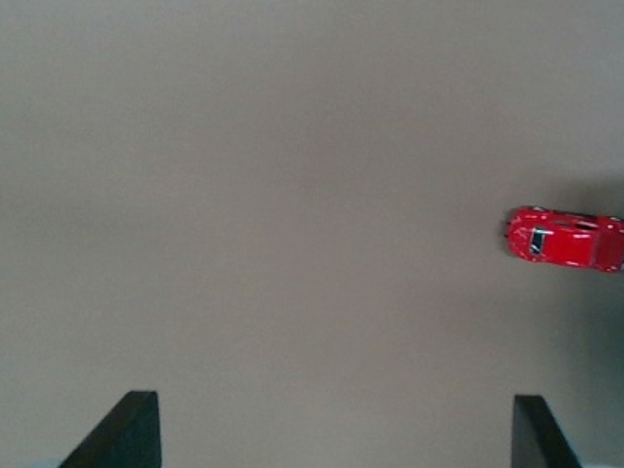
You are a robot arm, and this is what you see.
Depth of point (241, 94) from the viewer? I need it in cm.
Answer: 51.4 centimetres
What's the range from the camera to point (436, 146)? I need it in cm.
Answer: 50.6 centimetres
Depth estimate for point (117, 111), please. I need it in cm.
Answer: 53.3 centimetres
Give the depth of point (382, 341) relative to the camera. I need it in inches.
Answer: 22.4 inches
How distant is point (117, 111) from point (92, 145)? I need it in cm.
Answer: 3.9 centimetres
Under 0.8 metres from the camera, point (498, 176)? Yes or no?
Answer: Yes
